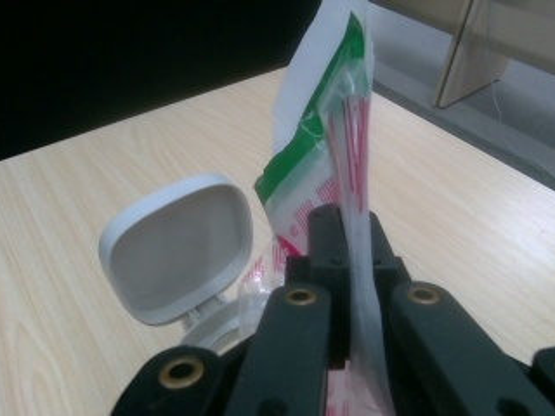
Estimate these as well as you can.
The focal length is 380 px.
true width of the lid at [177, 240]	7.2 cm.
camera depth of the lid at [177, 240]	17.7 cm.
